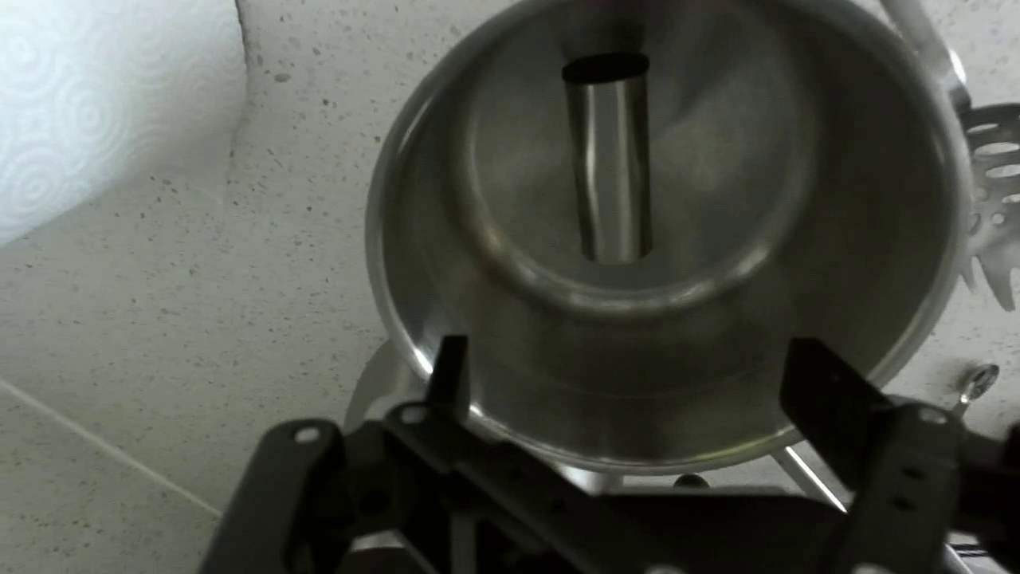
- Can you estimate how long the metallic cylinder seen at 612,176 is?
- approx. 8.5 cm
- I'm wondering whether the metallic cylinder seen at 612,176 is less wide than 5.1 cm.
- yes
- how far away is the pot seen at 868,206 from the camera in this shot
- approx. 20.2 cm
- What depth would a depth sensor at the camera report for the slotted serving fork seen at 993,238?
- approx. 24.5 cm
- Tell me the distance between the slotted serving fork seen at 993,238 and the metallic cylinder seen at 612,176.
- approx. 16.3 cm
